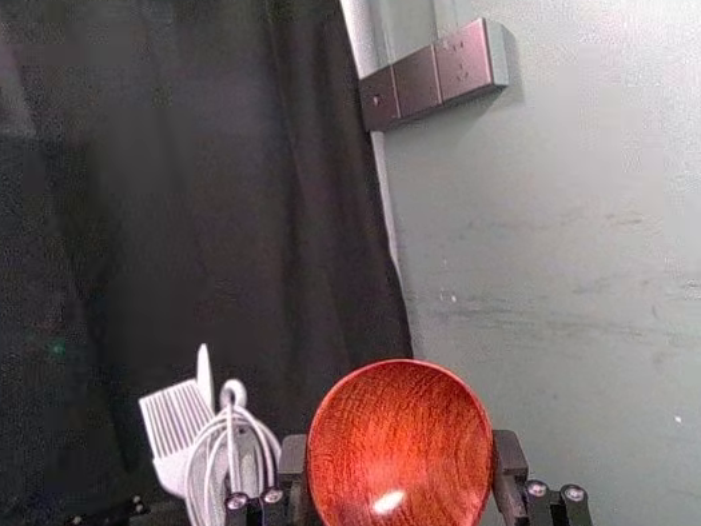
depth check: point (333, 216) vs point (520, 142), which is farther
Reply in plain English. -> It's point (333, 216).
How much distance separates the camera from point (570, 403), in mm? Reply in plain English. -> Estimated at 718 millimeters.
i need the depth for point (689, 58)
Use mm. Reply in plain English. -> The camera is 530 millimeters from point (689, 58).
